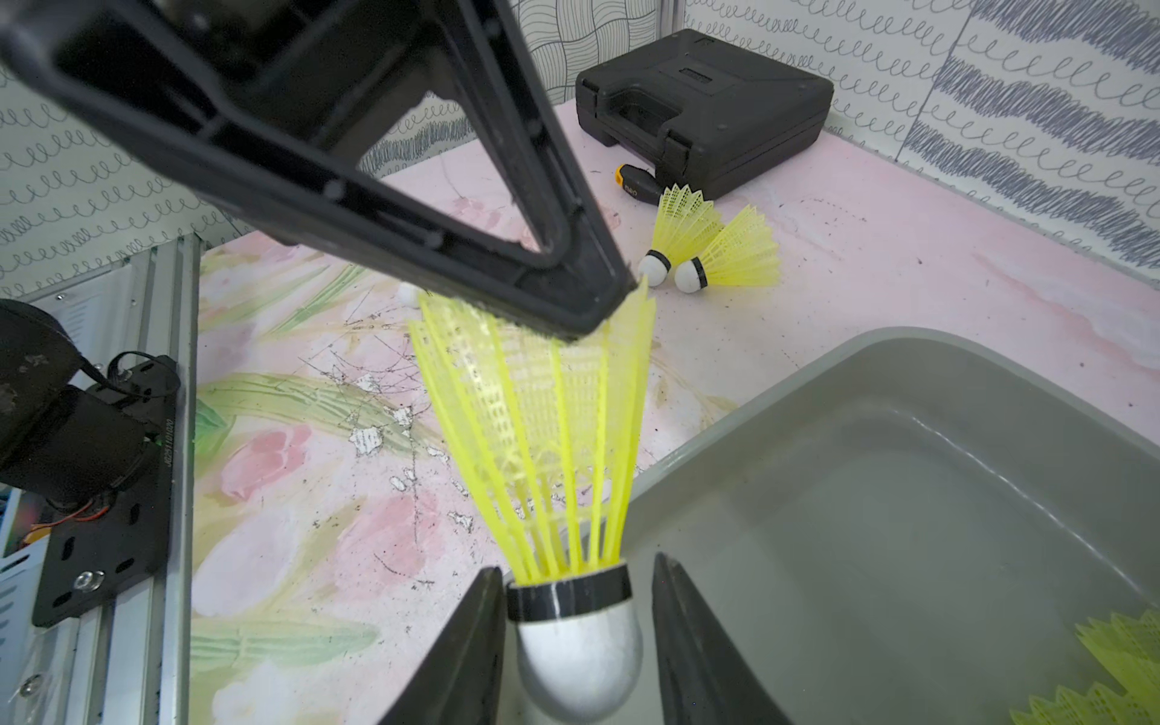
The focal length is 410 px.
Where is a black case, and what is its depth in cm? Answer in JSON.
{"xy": [707, 107], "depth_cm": 41.3}
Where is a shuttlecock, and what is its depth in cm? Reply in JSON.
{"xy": [739, 260], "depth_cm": 33.0}
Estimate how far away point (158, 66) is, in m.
0.052
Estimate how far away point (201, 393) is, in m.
0.357
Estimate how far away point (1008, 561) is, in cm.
22.1
